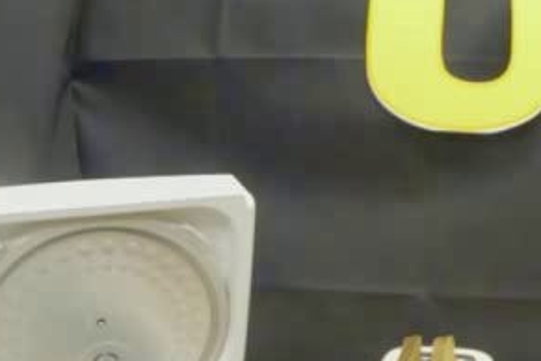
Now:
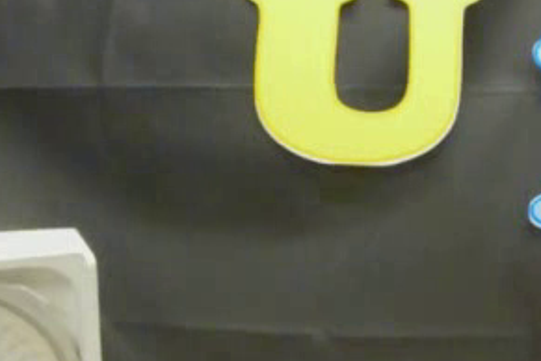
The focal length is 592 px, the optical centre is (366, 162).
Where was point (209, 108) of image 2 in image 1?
[322, 78]
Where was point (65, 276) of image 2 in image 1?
[227, 216]
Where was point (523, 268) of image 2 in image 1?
out of view
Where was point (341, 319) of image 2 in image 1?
[445, 280]
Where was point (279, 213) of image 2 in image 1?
[389, 178]
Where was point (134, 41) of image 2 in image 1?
[249, 17]
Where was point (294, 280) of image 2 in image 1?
[403, 242]
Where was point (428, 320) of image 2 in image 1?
[528, 283]
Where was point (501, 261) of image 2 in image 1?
out of view
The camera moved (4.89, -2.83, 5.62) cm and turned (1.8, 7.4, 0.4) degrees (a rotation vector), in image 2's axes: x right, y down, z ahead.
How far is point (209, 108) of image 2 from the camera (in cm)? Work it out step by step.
In image 1: (322, 78)
Lens distortion: too large to triangulate
Depth ≈ 88.0 cm
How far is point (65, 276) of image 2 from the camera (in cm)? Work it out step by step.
In image 1: (227, 216)
Lens distortion: too large to triangulate
Depth ≈ 38.3 cm
